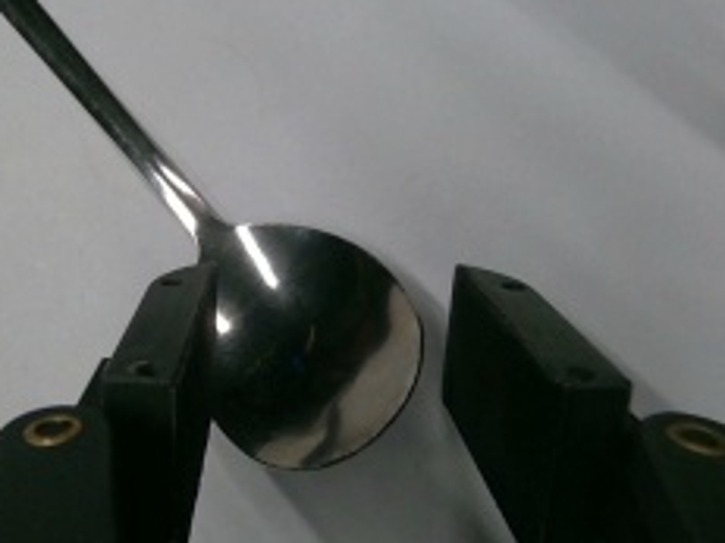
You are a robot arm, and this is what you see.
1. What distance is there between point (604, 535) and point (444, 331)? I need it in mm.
36 millimetres
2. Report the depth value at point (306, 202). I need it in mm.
127 millimetres
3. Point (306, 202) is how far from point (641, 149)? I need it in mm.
59 millimetres
